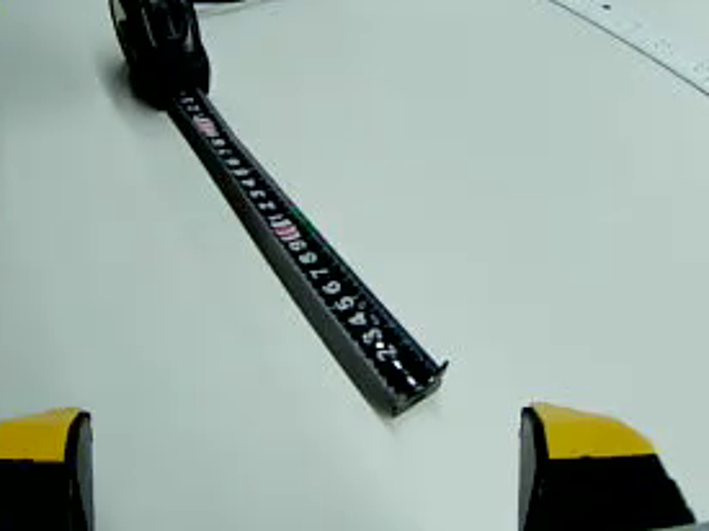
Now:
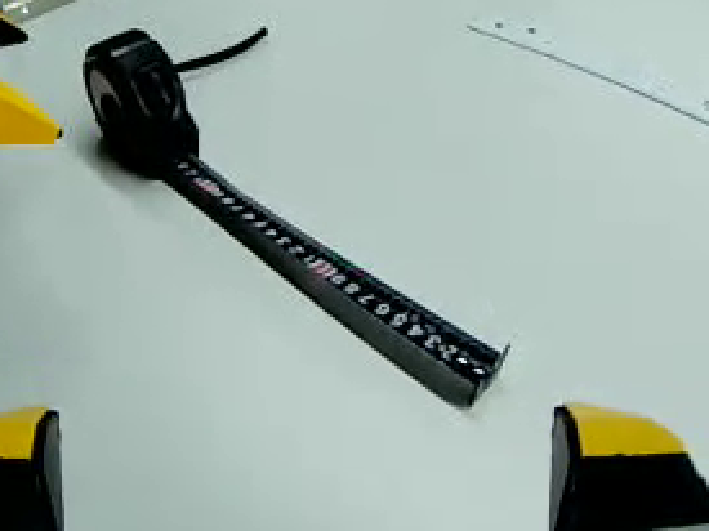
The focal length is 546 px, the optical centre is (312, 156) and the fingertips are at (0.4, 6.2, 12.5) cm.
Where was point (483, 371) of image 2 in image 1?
[416, 383]
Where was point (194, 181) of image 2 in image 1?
[193, 118]
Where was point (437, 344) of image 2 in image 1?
[375, 339]
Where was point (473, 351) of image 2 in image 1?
[410, 358]
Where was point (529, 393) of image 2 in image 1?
[466, 418]
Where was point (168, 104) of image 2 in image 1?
[176, 37]
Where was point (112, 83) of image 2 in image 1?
[125, 9]
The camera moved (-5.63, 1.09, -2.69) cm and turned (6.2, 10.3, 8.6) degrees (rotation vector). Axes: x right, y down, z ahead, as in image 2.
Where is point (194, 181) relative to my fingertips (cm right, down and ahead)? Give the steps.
Same point in image 1: (193, 118)
Lens distortion: small
Corrected for the turn = (193, 118) rotated by (-6.2, -10.3, -8.6) degrees = (85, 204)
Disparity in x = 85 - 194 = -109 px
Pixels from centre = 85 - 312 = -227 px
Depth = (focal length * move right - pixels from centre * move ahead) / disparity = (546 * (-5.63) - (-227) * (-2.69)) / (-109) = (-3073.98 - 610.63) / (-109) = -3684.61 / (-109) = 33.8 cm
Right of the camera = (x - centre x) * depth / focal length = (194 - 312) * 33.8 / 546 = -7.3 cm
Down from the camera = (y - centre y) * depth / focal length = (181 - 156) * 33.8 / 546 = 1.5 cm
From the fingertips = (right, down, depth) - fingertips = (-7.3, 1.5, 33.8) - (0.4, 6.2, 12.5) = (-7.7, -4.7, 21.3) cm
Is that point where the fingertips would close? no
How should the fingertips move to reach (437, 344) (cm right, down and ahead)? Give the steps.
Same point in image 1: (375, 339)
Lens distortion: small
Corrected for the turn = (375, 339) rotated by (-6.2, -10.3, -8.6) degrees = (309, 401)
Disparity in x = 309 - 437 = -128 px
Pixels from centre = 309 - 312 = -3 px
Depth = (focal length * move right - pixels from centre * move ahead) / disparity = (546 * (-5.63) - (-3) * (-2.69)) / (-128) = (-3073.98 - 8.07) / (-128) = -3082.05 / (-128) = 24.1 cm
Right of the camera: about 5.8 cm
Down from the camera: about 8.8 cm
From the fingertips = (right, down, depth) - fingertips = (5.8, 8.8, 24.1) - (0.4, 6.2, 12.5) = (5.4, 2.6, 11.6) cm
Is that point where the fingertips would close? no
